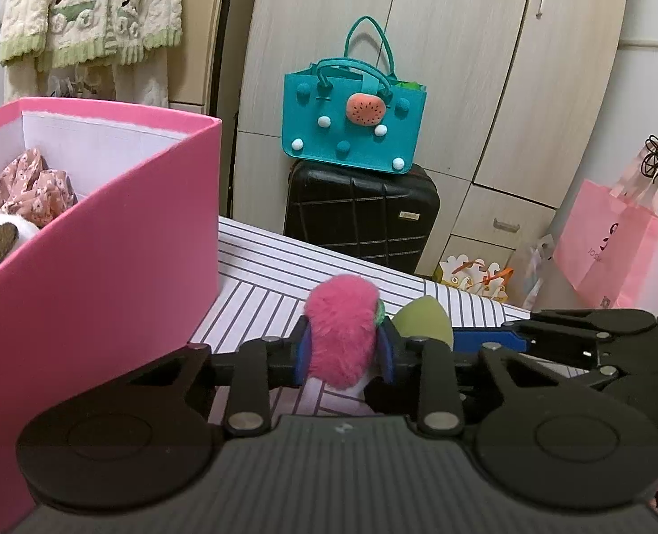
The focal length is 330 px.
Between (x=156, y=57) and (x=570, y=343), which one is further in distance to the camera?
(x=156, y=57)

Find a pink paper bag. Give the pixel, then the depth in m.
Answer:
[605,248], 0.577 m

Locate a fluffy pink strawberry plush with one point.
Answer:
(341,327)

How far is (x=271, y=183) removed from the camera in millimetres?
957

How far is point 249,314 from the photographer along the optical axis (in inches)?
7.71

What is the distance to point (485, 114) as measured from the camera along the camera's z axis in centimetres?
76.4

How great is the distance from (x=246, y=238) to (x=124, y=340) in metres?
0.15

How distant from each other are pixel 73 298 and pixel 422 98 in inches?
27.24

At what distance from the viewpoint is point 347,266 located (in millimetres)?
250

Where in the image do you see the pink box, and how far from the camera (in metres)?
(113,248), 0.090 metres

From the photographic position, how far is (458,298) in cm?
24.6

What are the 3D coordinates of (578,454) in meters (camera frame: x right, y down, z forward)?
(0.045, 0.036, 0.041)

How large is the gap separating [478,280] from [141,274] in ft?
3.45

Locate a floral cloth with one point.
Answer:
(33, 186)

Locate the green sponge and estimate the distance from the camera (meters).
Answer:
(427, 324), 0.153 meters

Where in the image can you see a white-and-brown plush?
[2,239]

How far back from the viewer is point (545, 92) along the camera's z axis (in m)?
0.69

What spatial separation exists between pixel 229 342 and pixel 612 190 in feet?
2.89

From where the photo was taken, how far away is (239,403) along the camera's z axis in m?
0.07

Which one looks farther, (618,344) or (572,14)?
(572,14)

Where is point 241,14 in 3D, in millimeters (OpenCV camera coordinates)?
(-241, -664, 674)

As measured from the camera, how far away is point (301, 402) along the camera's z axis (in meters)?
0.16

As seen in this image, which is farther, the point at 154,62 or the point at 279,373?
the point at 154,62
